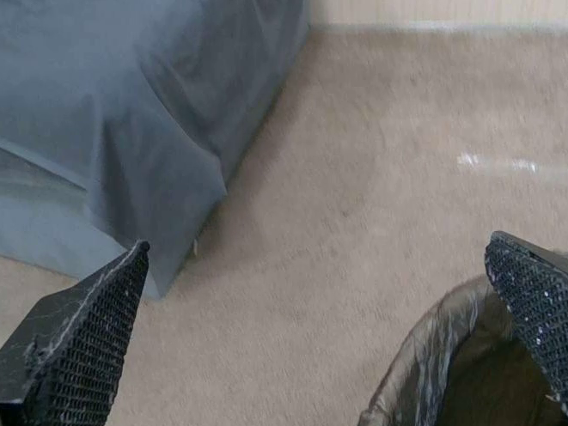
Not the pixel distance, the real one: how far is point x=552, y=235 from point x=459, y=355?
=> About 48.1 centimeters
I'd like the distance from the camera to point x=459, y=355.
=> About 28.2 centimeters
Has point x=552, y=235 got more than 30 centimeters of space between it and the camera? Write 1 for yes and 0 for no.
=> 1
Tell me the distance from the viewpoint to point x=338, y=392.
=> About 55.7 centimeters
what is distance of point x=285, y=95 to the camera
=> About 103.6 centimeters
Would you say point x=353, y=366 is behind point x=53, y=234, depth-wise, from the camera's view? Write 1 for yes and 0 for no.
=> 0
What's the distance from my viewpoint to point x=340, y=366?
=> About 58.0 centimeters
